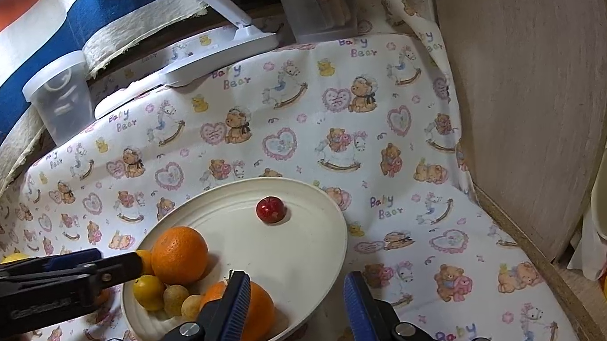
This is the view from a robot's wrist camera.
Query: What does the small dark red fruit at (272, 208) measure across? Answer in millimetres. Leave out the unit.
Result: 27
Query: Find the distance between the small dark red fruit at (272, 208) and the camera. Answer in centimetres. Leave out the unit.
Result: 24
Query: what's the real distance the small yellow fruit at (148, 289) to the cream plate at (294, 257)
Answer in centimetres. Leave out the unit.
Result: 12
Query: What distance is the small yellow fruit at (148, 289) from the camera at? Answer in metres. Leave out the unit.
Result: 0.18
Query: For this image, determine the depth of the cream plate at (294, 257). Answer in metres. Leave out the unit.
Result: 0.21
